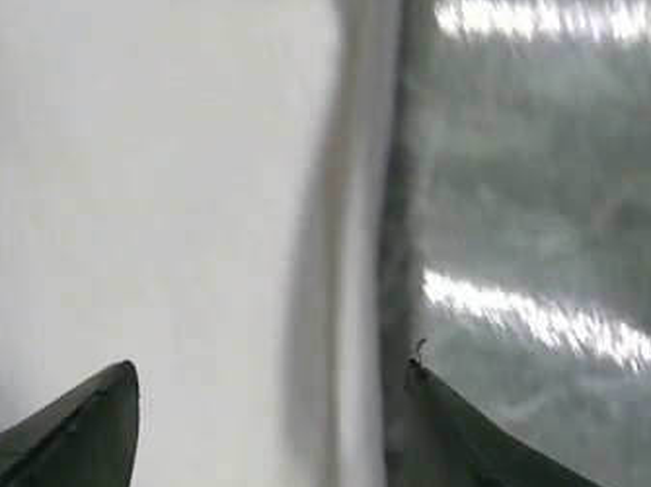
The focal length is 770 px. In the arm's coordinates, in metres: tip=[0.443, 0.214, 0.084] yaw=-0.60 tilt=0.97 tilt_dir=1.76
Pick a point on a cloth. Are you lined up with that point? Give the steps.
Cloth: at (154, 49)
Where the gripper would land if lowered vertically: (462, 315)
Gap right in the picture ≈ -0.089 m
Gap up in the picture ≈ 0.066 m
Picture right, in the arm's axes = (cos(yaw), sin(yaw)) = (cos(-0.60), sin(-0.60)) = (0.825, -0.565)
Picture up, in the arm's axes = (-sin(yaw), cos(yaw)) = (0.565, 0.825)
Move = gap right × picture right + gap up × picture up = -0.089 × (0.825, -0.565) + 0.066 × (0.565, 0.825) = (-0.036, 0.105) m
Target = tip + move = (0.443, 0.214) + (-0.036, 0.105) = (0.407, 0.319) m
Distance to move = √((-0.036)² + 0.105²) = 0.111 m
Lined up (within 0.02 m)? 0.111 ≥ 0.02, so no
